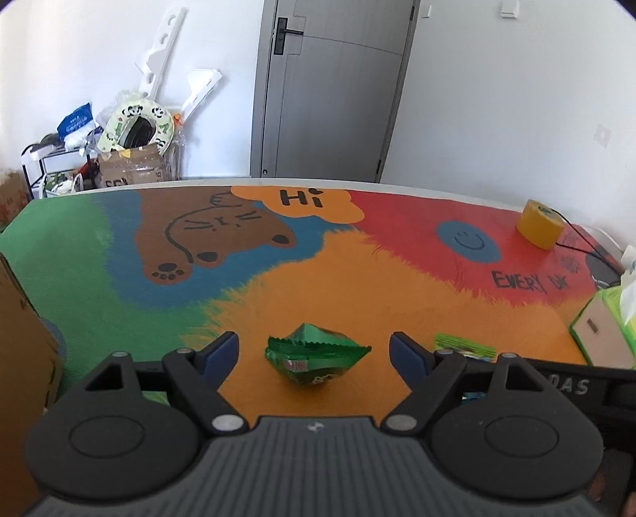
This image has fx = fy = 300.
How far does the camera sit from the mat seen at (357, 278)? I need it in mm.
Answer: about 263 millimeters
Give me the direct distance from the mat seen at (357, 278) to the point at (513, 99). I need it in mm.
Answer: about 1027 millimeters
What's the depth to the green pyramid packet seen at (314, 358)? I need it in mm.
Answer: about 144 millimeters
The point at (491, 336) vs the point at (307, 65), which is nearer the lens?
Answer: the point at (491, 336)
Estimate how far from the lens the point at (513, 99) is. I need it in mm.
Answer: about 755 millimeters
Give me the depth of the point at (451, 147). I need it in mm.
Answer: about 1173 millimeters
Between the point at (222, 164) and the point at (536, 236), which is at greater depth?
Answer: the point at (222, 164)
